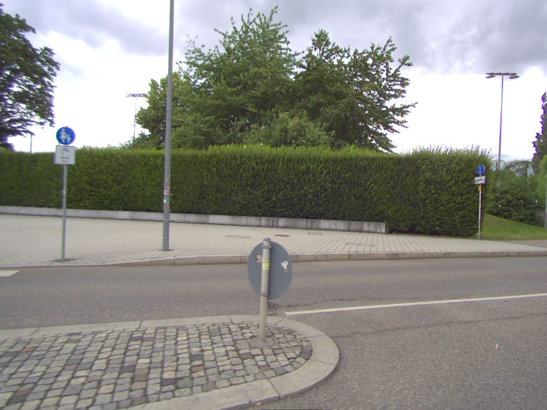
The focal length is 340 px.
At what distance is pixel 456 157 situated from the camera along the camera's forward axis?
15219mm

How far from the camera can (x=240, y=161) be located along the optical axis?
1787 cm

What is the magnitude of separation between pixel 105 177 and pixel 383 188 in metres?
15.4

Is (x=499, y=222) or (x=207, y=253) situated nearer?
(x=207, y=253)

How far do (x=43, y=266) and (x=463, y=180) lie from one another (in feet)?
51.6

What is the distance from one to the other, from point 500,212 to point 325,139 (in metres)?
21.8

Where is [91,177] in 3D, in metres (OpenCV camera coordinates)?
(-10.56, -1.54, 20.34)

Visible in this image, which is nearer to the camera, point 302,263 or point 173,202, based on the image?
point 302,263

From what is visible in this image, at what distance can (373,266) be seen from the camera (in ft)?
26.6

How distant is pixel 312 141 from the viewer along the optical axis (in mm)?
18422

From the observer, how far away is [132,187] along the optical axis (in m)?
19.8

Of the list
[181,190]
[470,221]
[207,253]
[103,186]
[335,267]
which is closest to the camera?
[335,267]

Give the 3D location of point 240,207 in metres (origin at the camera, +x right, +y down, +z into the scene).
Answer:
(-1.73, 0.13, 18.04)

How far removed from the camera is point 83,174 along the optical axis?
799 inches

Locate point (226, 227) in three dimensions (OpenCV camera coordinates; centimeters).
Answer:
(-212, 97, 1538)

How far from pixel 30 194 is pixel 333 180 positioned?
18.8 m

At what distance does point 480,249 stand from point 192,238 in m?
9.42

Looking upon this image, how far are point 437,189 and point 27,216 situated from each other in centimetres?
2060

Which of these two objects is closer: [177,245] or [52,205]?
[177,245]

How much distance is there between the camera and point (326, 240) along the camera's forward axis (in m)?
11.5

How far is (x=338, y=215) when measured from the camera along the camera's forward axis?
54.5 feet

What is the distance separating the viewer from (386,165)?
1580cm

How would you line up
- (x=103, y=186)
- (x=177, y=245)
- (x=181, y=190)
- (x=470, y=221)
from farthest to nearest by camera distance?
(x=103, y=186), (x=181, y=190), (x=470, y=221), (x=177, y=245)
